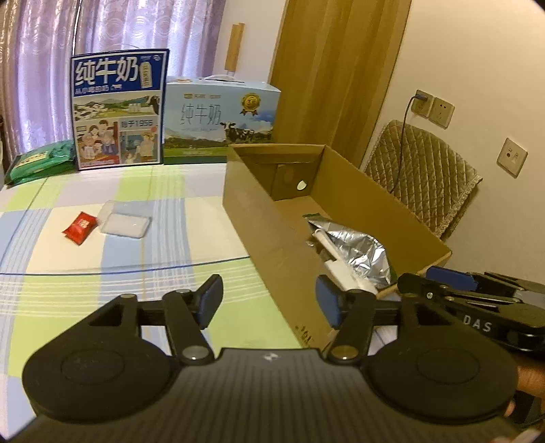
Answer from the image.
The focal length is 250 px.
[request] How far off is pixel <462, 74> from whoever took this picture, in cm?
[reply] 54.7 centimetres
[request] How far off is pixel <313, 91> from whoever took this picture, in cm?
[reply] 74.3 centimetres
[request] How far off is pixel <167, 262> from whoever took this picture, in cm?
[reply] 35.6 centimetres
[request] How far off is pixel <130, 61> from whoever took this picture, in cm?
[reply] 39.1 centimetres
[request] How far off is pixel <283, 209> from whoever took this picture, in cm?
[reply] 52.4 centimetres
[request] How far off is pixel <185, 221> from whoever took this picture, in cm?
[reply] 43.6 centimetres
